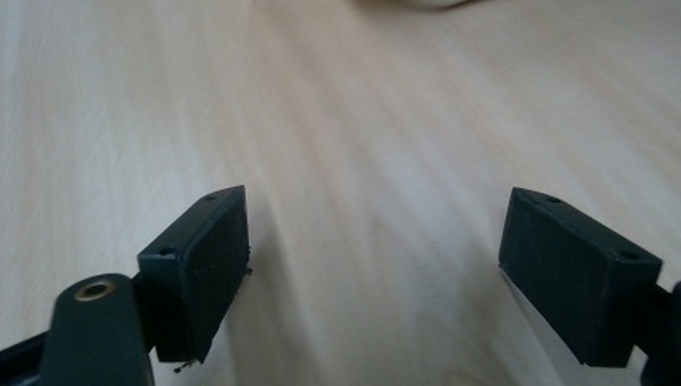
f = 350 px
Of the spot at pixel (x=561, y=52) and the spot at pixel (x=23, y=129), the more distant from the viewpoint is the spot at pixel (x=561, y=52).
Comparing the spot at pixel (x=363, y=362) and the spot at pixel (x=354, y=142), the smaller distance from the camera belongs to the spot at pixel (x=363, y=362).
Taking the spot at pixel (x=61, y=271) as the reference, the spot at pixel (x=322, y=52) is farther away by 4.5 centimeters.
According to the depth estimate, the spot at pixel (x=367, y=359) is 9.4 centimeters from the camera.
